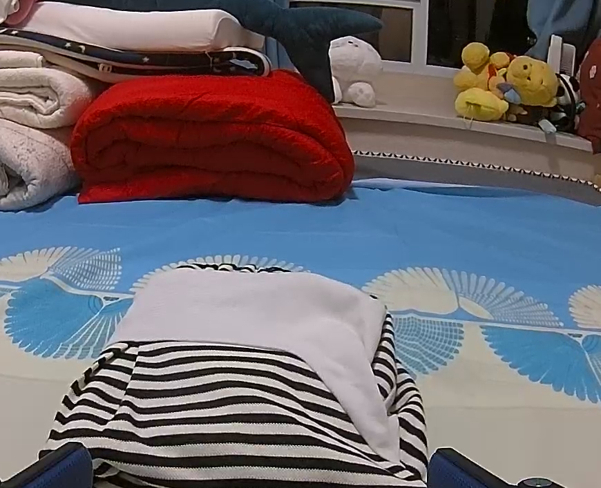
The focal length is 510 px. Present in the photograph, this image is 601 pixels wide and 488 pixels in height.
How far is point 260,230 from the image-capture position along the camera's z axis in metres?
0.896

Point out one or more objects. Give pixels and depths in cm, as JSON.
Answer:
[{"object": "plush shark", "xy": [211, 3], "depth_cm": 109.8}]

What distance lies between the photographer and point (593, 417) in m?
0.431

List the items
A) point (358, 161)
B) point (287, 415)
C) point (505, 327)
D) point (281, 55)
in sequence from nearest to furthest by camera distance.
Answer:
point (287, 415) → point (505, 327) → point (281, 55) → point (358, 161)

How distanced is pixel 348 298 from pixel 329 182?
1.895 feet

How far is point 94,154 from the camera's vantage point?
100.5cm

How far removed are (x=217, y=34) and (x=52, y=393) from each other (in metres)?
0.828

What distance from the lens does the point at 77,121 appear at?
3.288 ft

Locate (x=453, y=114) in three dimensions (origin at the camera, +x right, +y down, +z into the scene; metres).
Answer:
(0.458, -0.398, 1.483)

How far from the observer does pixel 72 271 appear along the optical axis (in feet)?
2.183

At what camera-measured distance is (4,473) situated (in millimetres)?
329

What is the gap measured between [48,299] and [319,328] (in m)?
0.392

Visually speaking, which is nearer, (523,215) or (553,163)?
(523,215)

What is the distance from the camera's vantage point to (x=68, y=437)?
30.5cm

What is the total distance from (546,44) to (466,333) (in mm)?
1662

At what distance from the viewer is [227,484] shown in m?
0.302

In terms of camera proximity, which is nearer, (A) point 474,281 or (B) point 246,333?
(B) point 246,333

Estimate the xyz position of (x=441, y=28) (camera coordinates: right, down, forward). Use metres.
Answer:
(0.640, -0.995, 2.159)
